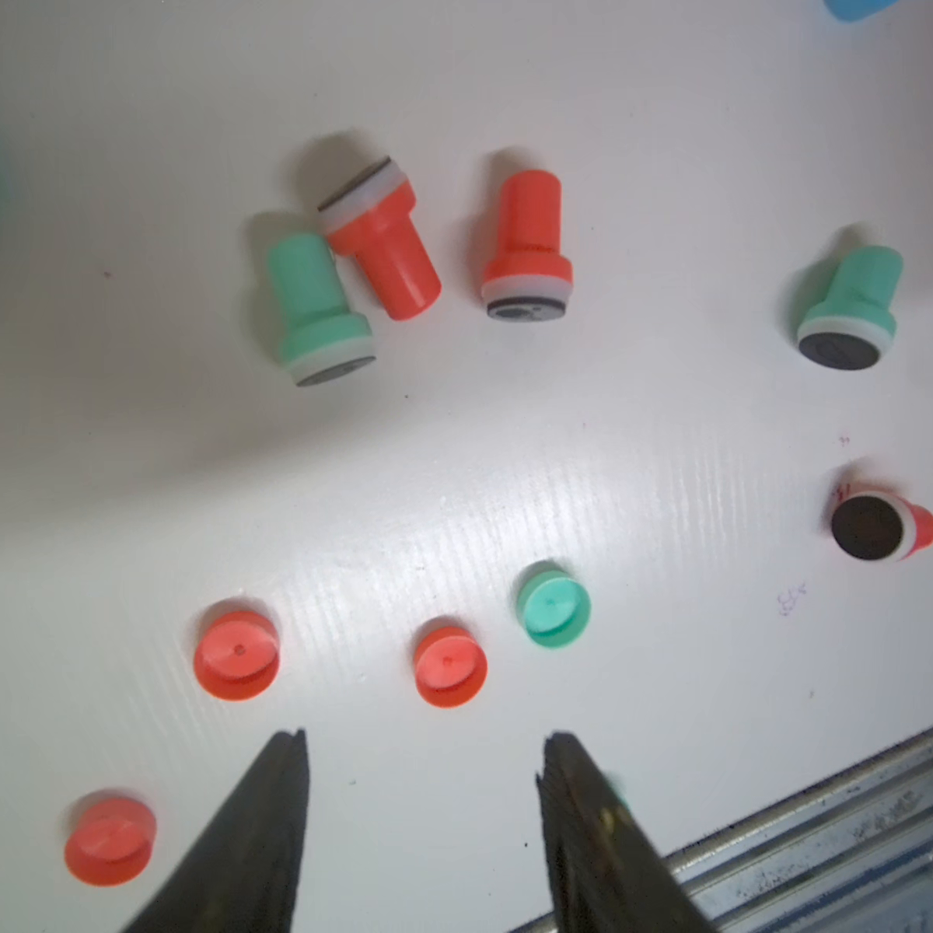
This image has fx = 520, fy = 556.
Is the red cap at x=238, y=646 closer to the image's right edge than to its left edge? no
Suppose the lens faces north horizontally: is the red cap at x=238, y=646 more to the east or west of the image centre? west
